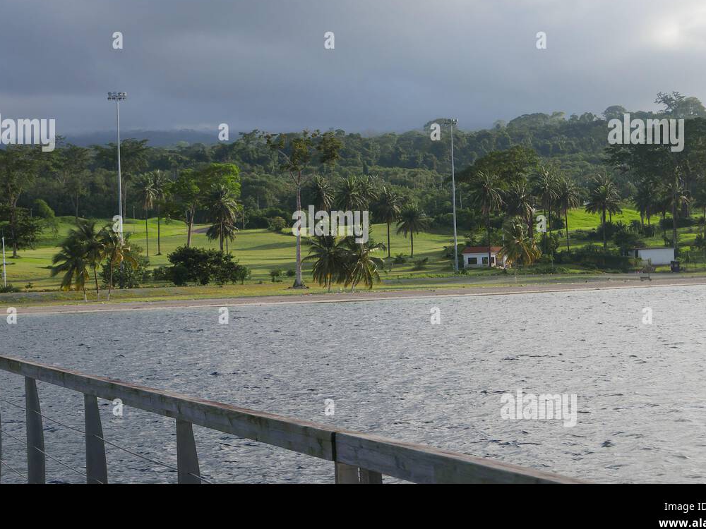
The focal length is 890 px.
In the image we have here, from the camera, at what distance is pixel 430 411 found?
2574 centimetres

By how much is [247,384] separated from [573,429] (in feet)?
43.0

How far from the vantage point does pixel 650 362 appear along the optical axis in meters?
37.2

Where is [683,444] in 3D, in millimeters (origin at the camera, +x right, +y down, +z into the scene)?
(7469, 4084, 20431)

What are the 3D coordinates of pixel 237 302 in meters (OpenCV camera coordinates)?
(-8.72, 2.91, 67.20)

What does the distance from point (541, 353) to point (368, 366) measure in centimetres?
886

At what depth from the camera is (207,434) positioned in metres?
22.4

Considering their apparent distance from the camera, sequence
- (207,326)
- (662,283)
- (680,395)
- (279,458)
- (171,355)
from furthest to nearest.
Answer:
(662,283) → (207,326) → (171,355) → (680,395) → (279,458)

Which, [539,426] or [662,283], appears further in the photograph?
[662,283]

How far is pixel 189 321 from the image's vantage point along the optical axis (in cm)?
6338

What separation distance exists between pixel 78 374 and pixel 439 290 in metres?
69.2

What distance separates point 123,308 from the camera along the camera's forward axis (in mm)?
60055

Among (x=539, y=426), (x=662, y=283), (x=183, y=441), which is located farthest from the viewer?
(x=662, y=283)

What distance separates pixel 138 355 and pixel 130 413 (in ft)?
53.2

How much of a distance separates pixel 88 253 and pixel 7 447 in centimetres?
4835

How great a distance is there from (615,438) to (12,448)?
14.0 metres

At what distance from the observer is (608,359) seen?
38509 millimetres

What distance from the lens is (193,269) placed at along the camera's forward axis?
257 ft

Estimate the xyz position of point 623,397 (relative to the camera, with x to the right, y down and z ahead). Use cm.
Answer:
(846, 416, 2816)

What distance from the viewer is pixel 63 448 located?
66.8 ft

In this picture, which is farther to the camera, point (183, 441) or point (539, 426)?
point (539, 426)

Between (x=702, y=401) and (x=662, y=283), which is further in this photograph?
(x=662, y=283)

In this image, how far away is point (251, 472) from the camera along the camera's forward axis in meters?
17.8
